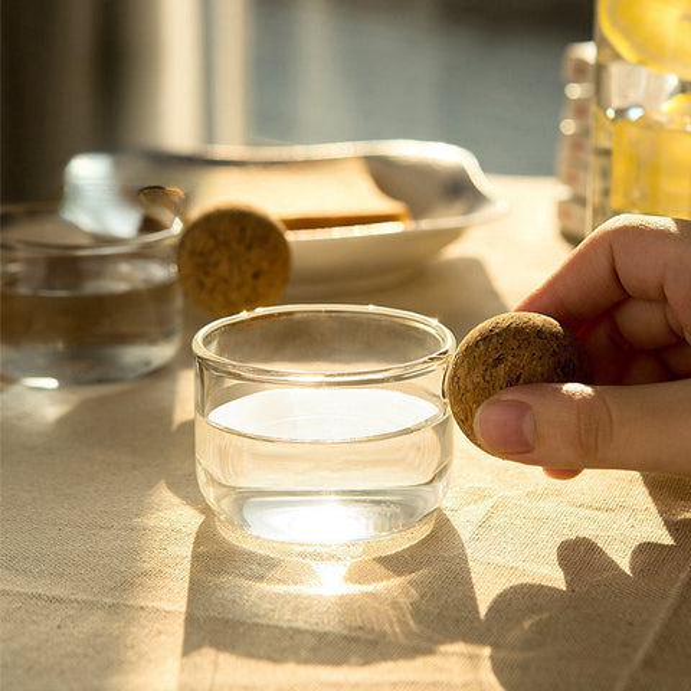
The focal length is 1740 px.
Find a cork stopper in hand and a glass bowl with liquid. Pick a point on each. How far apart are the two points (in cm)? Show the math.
Cork stopper in hand: at (511, 362), depth ≈ 44.5 cm
Glass bowl with liquid: at (323, 426), depth ≈ 46.9 cm
Offset in the image plane ≈ 5.2 cm
Depth offset = 46.9 − 44.5 = 2.4 cm
Total distance = √(offset in the image plane² + depth offset²) = √(5.2² + 2.4²) = 5.7 cm
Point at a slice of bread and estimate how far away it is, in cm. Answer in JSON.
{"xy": [304, 193], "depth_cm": 76.9}
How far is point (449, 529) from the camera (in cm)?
47.2
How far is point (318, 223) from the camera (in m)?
0.705
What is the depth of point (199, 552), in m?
0.459
